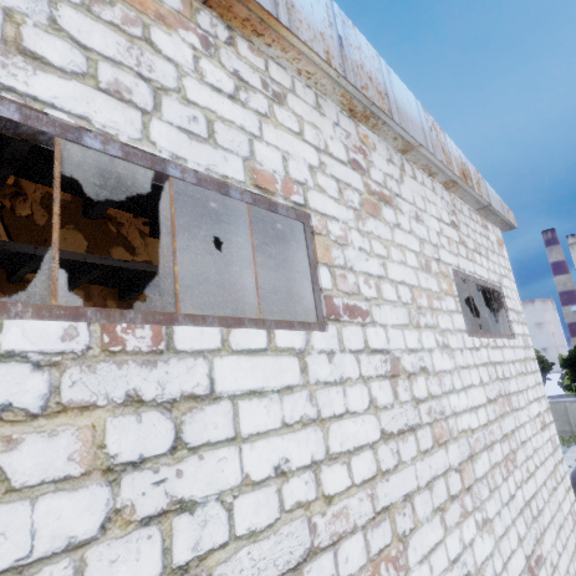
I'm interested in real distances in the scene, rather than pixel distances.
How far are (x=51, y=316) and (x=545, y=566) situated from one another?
293 inches

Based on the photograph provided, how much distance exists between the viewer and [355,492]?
3.06 m

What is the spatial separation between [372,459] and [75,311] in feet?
8.64

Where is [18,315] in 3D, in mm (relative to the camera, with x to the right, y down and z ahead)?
(-1150, 117, 1596)

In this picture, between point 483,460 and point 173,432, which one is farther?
point 483,460

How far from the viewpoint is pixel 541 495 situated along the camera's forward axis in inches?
268

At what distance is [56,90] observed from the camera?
1949mm

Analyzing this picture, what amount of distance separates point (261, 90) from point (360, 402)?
2810 millimetres

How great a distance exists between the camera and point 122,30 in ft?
7.83

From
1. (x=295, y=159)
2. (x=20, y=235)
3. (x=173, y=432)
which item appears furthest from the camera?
(x=20, y=235)

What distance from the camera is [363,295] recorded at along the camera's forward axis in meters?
3.94

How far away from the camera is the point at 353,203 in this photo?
427cm

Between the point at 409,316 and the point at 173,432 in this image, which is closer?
the point at 173,432

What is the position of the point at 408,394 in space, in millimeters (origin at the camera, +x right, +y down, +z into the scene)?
(1190, 1072, 4132)

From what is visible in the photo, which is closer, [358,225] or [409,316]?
[358,225]

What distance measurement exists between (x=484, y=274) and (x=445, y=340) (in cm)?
298

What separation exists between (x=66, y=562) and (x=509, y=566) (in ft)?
17.7

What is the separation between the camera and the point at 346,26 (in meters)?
4.56

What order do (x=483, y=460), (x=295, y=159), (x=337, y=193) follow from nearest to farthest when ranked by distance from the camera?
(x=295, y=159) < (x=337, y=193) < (x=483, y=460)

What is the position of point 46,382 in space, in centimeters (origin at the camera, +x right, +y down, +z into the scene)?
(-102, 40, 160)

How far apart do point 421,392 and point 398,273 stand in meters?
1.33

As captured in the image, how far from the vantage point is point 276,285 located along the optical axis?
10.5 meters

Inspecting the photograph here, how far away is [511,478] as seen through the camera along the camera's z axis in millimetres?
5907
